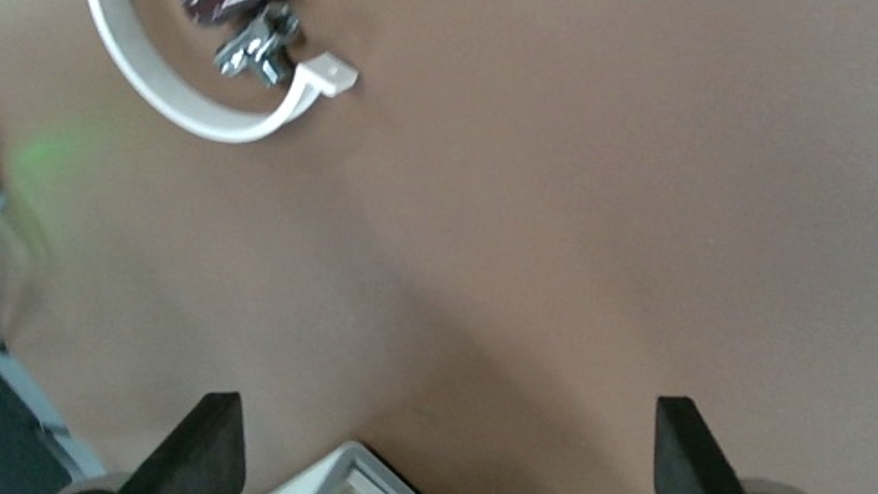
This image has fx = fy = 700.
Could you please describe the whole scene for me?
The view shows a mostly bare, brownish surface with two dark gripper fingers at the bottom edge. Near the top left there is a curved white piece beside a shiny metallic object, and a pale-framed item pokes in at the bottom. A faint green glow and a dark object with a light bluish edge can be seen on the left.
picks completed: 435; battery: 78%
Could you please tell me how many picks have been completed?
435 picks have been completed.
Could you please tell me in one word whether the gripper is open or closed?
Open
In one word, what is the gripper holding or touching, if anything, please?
Nothing
Determine how far the end effector tips are from the strip at (x=163, y=80). Report lengths in inches. Reply in plain English.
Around 14.5 in to the strip at (x=163, y=80).
